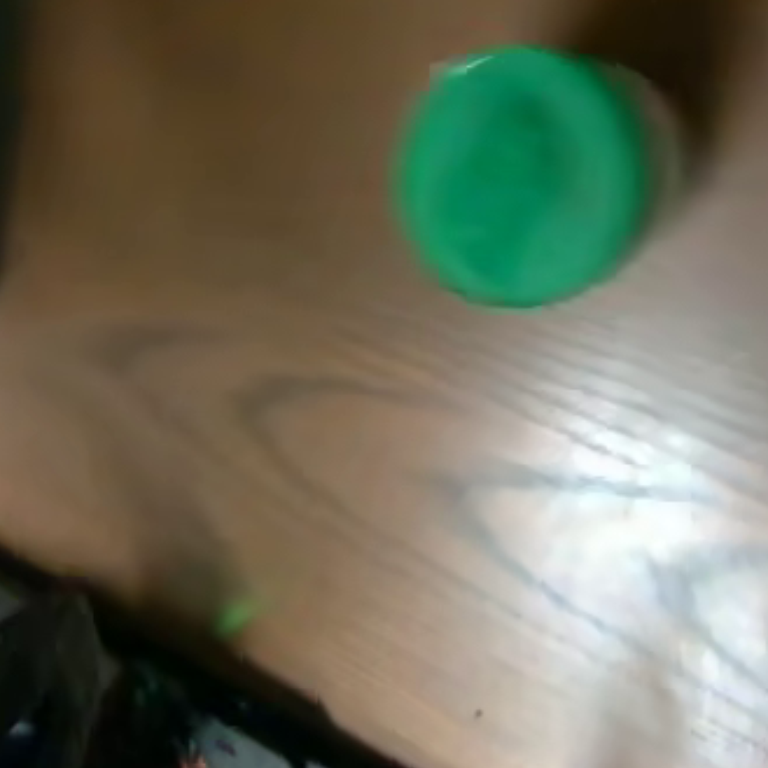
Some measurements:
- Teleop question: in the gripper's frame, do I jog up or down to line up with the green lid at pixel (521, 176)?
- Up.
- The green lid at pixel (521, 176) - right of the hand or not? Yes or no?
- yes
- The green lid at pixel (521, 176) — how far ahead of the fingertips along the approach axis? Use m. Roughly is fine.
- 0.11 m forward.
